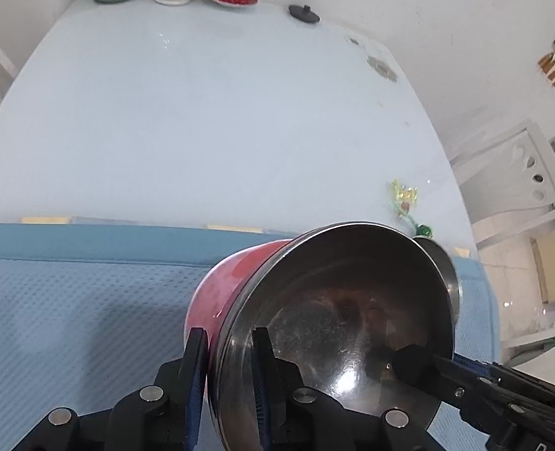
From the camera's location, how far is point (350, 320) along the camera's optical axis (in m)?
0.140

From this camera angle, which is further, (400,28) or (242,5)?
(400,28)

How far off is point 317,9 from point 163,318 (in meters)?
0.758

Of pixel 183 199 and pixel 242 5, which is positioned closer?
pixel 183 199

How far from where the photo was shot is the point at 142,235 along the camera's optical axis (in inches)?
9.72

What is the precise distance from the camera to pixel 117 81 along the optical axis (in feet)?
1.058

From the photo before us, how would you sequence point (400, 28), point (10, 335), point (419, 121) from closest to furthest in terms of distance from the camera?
point (10, 335) → point (419, 121) → point (400, 28)

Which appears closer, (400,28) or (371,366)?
(371,366)

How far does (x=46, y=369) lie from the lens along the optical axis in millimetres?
168

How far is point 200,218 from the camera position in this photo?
0.284 m

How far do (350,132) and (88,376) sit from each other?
449 mm

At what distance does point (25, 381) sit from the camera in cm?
15.5

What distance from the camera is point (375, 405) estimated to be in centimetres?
12.9

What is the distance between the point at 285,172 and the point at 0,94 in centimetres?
48.3

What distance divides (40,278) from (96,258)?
0.184ft

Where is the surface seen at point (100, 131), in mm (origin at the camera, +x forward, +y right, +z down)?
(283, -192, -112)

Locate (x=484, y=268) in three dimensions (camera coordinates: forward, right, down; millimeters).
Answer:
(433, 368, 61)

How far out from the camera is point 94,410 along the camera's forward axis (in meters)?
0.172

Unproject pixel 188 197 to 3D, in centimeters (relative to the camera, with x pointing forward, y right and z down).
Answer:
(28.8, -8.8, -2.9)

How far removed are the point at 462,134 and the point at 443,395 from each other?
4.098ft

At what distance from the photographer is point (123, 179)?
0.270 metres

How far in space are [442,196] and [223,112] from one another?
38.5 centimetres

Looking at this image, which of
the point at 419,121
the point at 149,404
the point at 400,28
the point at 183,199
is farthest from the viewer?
the point at 400,28
